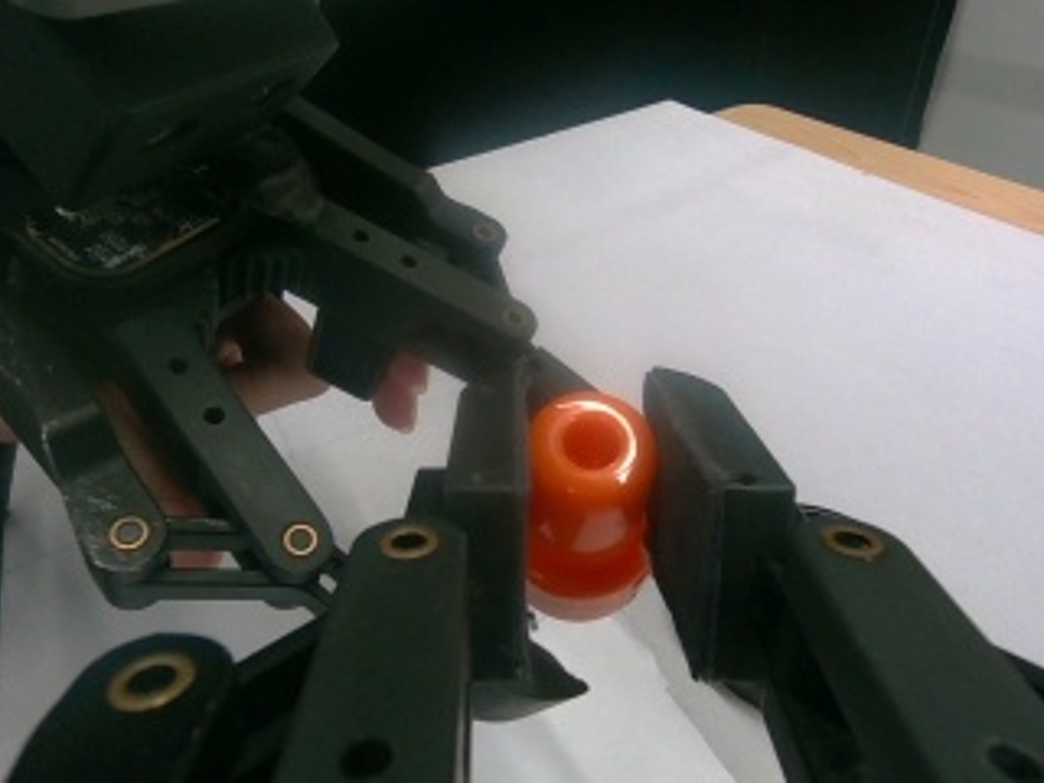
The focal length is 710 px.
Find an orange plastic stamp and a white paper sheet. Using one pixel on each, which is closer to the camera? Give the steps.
Orange plastic stamp: pixel (588, 432), depth: about 9.6 cm
White paper sheet: pixel (964, 370), depth: about 29.5 cm
Comparison: 9.6 < 29.5
Closer: orange plastic stamp
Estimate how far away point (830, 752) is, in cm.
6.4
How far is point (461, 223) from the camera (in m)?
0.158
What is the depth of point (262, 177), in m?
0.123
